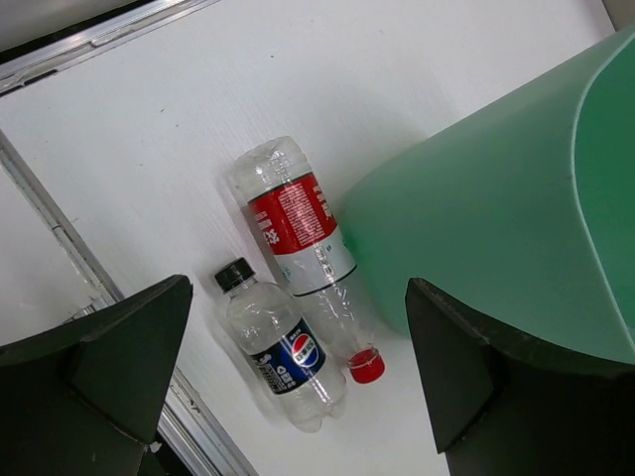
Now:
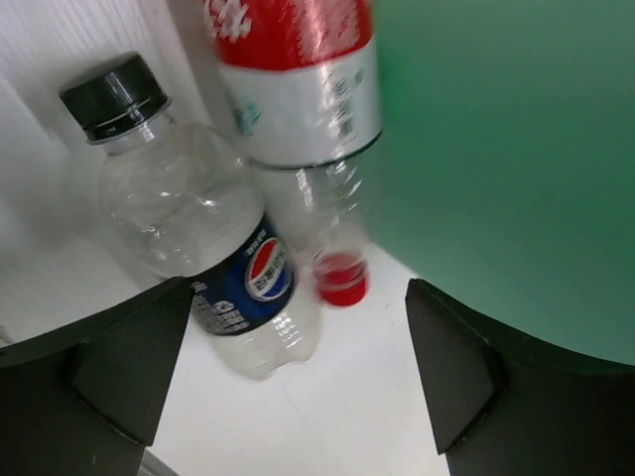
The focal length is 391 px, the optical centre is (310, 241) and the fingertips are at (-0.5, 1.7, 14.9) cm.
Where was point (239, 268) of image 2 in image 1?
[287, 346]
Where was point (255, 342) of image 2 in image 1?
[302, 397]
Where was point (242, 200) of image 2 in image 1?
[288, 312]
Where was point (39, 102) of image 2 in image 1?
[205, 283]
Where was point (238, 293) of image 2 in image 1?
[288, 361]
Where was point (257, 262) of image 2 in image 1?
[296, 344]
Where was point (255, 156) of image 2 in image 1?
[293, 292]
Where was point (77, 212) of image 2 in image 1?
[219, 331]
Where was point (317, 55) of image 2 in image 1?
[308, 241]
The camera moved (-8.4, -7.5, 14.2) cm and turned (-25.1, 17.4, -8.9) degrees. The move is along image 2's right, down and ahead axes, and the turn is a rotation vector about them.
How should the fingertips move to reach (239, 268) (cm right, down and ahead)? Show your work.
In image 1: (287, 346)
Lens distortion: small
With the camera's turn undone = (287, 346) rotated by (25.1, -17.4, 8.9) degrees = (158, 157)
Parallax in y = 157 − 268 = -111 px
Pixels from centre = 157 − 241 = -84 px
Depth = (focal length × move down − pixels from centre × move ahead) / parallax = (391 × (-7.5) − (-84) × 14.2) / (-111) = (-2932.5 − (-1192.8)) / (-111) = -1739.7 / (-111) = 15.7 cm
Right of the camera = (x − centre x) × depth / focal length = (239 − 310) × 15.7 / 391 = -2.9 cm
Down from the camera = (y − centre y) × depth / focal length = (268 − 241) × 15.7 / 391 = 1.1 cm
From the fingertips = (right, down, depth) − fingertips = (-2.9, 1.1, 15.7) − (-0.5, 1.7, 14.9) = (-2.4, -0.6, 0.8) cm
Between the fingers? maybe
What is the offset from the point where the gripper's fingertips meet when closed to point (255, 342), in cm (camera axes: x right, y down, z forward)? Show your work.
In image 1: (302, 397)
Lens distortion: small
With the camera's turn undone = (302, 397) rotated by (25.1, -17.4, 8.9) degrees = (171, 209)
Parallax in y = 209 − 342 = -133 px
Pixels from centre = 209 − 241 = -32 px
Depth = (focal length × move down − pixels from centre × move ahead) / parallax = (391 × (-7.5) − (-32) × 14.2) / (-133) = (-2932.5 − (-454.4)) / (-133) = -2478.1 / (-133) = 18.6 cm
Right of the camera = (x − centre x) × depth / focal length = (255 − 310) × 18.6 / 391 = -2.6 cm
Down from the camera = (y − centre y) × depth / focal length = (342 − 241) × 18.6 / 391 = 4.8 cm
From the fingertips = (right, down, depth) − fingertips = (-2.6, 4.8, 18.6) − (-0.5, 1.7, 14.9) = (-2.1, 3.1, 3.7) cm
Between the fingers? no
